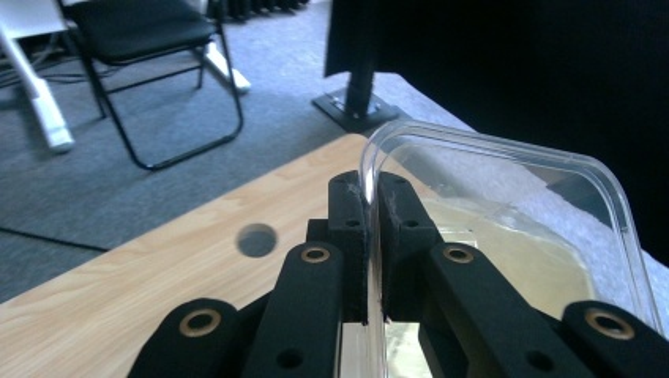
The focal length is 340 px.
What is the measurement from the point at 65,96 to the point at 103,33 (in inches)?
26.65

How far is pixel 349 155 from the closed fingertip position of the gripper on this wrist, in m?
0.428

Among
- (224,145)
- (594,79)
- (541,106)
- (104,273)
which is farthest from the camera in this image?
(224,145)

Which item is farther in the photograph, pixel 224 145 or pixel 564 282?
pixel 224 145

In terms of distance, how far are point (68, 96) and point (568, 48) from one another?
1.881 metres

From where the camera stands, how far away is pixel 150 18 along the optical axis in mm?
1078

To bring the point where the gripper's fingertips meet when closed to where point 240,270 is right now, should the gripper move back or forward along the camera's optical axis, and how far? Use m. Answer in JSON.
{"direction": "forward", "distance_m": 0.277}

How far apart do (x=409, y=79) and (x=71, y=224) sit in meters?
1.373

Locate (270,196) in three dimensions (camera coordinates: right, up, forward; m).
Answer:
(-0.087, -0.009, 0.466)

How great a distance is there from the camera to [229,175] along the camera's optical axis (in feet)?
4.161

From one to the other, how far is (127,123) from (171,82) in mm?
320

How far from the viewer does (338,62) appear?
141.7 centimetres

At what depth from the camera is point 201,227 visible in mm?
422

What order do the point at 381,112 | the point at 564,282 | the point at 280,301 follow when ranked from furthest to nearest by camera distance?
the point at 381,112 → the point at 564,282 → the point at 280,301

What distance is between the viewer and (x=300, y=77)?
1749 mm

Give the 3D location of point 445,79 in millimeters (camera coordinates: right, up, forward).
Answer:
(441, 439, 1359)

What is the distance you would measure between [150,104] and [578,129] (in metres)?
1.618

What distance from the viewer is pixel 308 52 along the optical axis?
192.9cm

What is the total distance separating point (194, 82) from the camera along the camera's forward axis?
5.282ft

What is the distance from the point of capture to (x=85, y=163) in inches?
48.66

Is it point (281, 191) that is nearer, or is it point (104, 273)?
point (104, 273)

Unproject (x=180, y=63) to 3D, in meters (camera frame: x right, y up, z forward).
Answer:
(-0.764, 0.626, 1.691)

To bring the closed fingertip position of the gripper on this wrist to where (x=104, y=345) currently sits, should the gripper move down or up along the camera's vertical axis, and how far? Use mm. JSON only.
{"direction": "down", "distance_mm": 142}

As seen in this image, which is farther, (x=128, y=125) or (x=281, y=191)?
(x=128, y=125)

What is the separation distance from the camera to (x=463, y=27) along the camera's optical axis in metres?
1.210

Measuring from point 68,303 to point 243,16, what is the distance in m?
2.111

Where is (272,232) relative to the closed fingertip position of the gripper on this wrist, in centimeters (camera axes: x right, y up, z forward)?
(-8.8, -4.6, 31.6)
